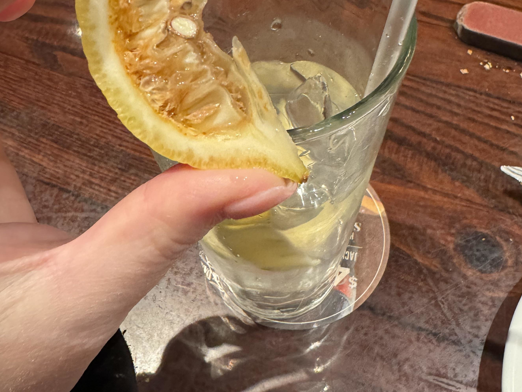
Determine the physical width of the ice cube at (309,102).
Answer:
22 mm.
